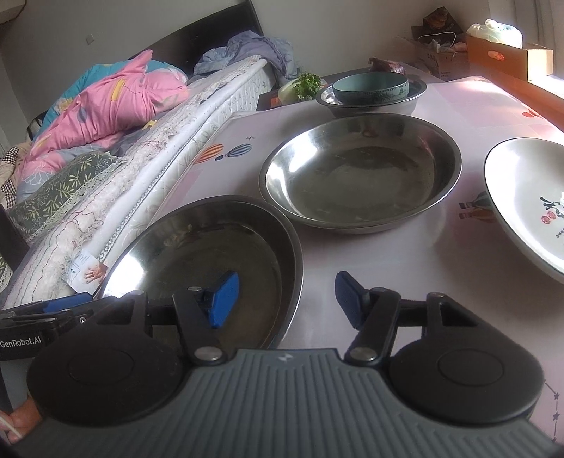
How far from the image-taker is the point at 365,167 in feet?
0.880

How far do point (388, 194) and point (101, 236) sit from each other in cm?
39.4

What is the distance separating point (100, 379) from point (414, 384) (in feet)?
0.227

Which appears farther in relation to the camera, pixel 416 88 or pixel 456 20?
pixel 456 20

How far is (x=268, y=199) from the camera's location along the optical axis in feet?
0.662

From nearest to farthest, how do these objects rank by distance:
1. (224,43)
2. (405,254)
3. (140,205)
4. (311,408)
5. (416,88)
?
(311,408), (405,254), (416,88), (140,205), (224,43)

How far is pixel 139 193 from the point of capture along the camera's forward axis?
0.430 m

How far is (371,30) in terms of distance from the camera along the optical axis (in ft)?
4.549

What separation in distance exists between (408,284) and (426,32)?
6.008 ft

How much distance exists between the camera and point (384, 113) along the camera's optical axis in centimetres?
27.8

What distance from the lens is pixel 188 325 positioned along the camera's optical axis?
6.8cm

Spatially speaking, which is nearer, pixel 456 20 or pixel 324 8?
pixel 456 20

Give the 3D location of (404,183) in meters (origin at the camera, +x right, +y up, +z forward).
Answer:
(0.113, 0.031, 0.232)

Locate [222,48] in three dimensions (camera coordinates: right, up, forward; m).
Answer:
(-0.392, 1.047, 1.380)

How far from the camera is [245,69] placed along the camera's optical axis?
3.373 ft

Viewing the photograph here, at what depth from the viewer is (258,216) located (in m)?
0.186

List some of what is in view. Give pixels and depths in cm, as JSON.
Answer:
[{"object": "steel bowl", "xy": [372, 99], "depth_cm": 30.0}]

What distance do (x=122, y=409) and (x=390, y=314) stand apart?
76 mm
